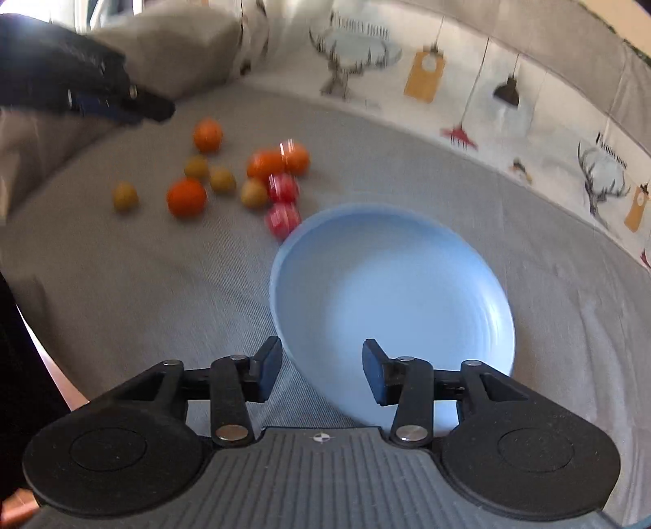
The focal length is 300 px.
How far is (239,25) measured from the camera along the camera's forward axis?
36.3cm

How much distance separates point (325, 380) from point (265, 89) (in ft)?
1.682

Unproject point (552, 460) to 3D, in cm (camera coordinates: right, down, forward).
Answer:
(4.4, 3.6, 3.7)

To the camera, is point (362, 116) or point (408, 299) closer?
point (408, 299)

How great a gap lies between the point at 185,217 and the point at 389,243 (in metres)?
0.190

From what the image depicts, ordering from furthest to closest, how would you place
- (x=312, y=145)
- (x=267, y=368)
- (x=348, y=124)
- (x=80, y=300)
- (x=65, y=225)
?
(x=348, y=124), (x=312, y=145), (x=65, y=225), (x=80, y=300), (x=267, y=368)

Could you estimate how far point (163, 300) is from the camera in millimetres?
204

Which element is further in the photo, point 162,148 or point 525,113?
point 525,113

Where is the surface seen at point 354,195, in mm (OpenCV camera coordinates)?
(34, -86, 325)

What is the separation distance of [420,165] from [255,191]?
0.250 m

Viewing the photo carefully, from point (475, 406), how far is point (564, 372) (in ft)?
0.883

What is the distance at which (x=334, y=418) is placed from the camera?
0.176 m

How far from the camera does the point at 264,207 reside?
28.4 cm

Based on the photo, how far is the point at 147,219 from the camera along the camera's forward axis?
0.248 meters

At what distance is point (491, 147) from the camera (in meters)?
0.489

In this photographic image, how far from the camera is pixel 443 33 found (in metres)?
0.412

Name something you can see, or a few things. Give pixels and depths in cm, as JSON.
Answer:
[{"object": "empty light blue plate", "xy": [390, 293], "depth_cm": 24.6}]

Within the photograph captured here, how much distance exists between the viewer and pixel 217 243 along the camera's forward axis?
24.8 cm
